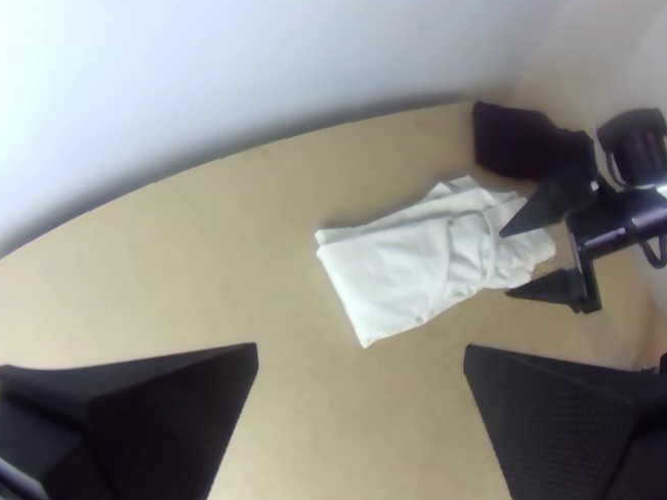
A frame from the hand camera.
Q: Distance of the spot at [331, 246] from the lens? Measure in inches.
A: 16.9 in
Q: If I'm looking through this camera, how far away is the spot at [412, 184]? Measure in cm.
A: 53.5 cm
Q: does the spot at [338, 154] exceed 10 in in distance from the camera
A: yes
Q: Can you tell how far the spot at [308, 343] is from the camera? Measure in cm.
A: 38.7 cm
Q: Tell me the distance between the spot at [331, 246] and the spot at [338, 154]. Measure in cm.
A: 18.5 cm
